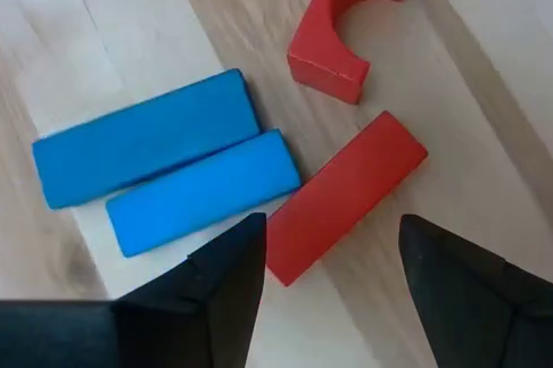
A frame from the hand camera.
Along the gripper's pointing direction, the red bar lies ahead of the fingertips by 3 centimeters.
